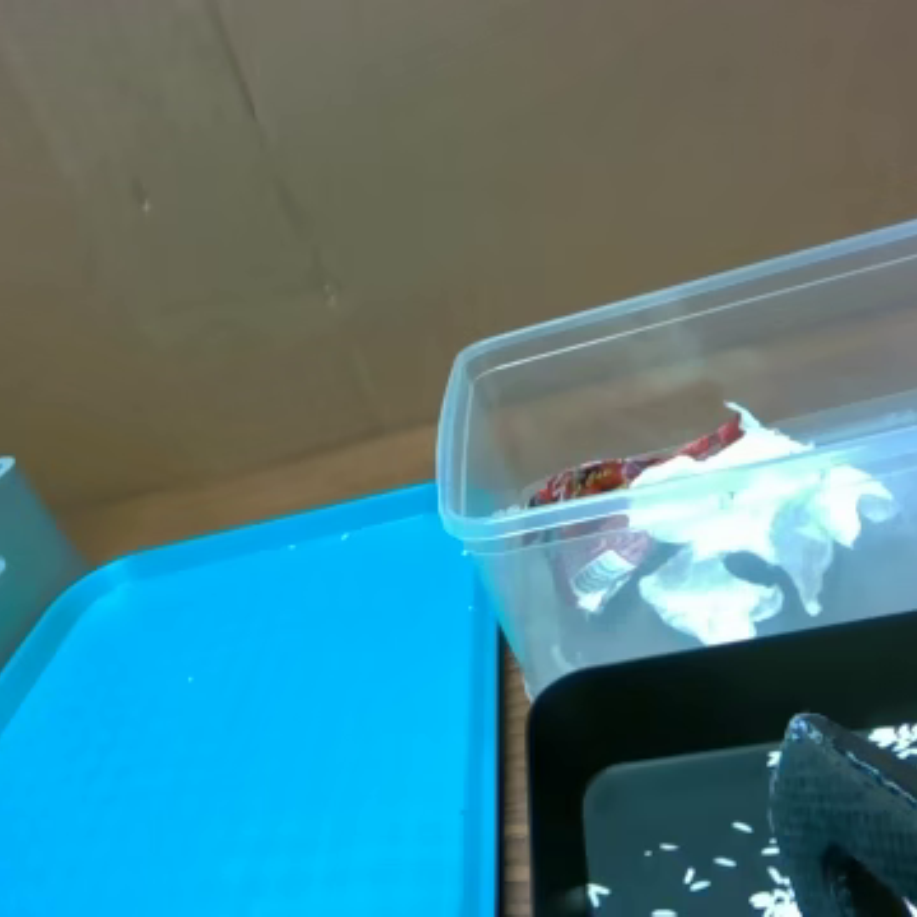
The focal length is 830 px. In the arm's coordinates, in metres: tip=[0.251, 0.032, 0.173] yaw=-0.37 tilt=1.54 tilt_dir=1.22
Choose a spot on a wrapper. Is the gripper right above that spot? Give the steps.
Wrapper: at (686, 510)
Going straight down, the gripper lands: below the picture
Offset right in the picture ≈ 0.074 m
Offset up in the picture ≈ 0.170 m
Picture right, in the arm's axes = (cos(yaw), sin(yaw)) = (cos(-0.37), sin(-0.37)) = (0.932, -0.362)
Picture up, in the arm's axes = (-sin(yaw), cos(yaw)) = (0.362, 0.932)
Move = offset right * picture right + offset up * picture up = 0.074 * (0.932, -0.362) + 0.170 * (0.362, 0.932) = (0.131, 0.132) m
Target = tip + move = (0.251, 0.032) + (0.131, 0.132) = (0.382, 0.164) m
Length of the move = sqrt(0.131^2 + 0.132^2) = 0.186 m
Lined up (within 0.02 m)? 0.186 >= 0.02, so no
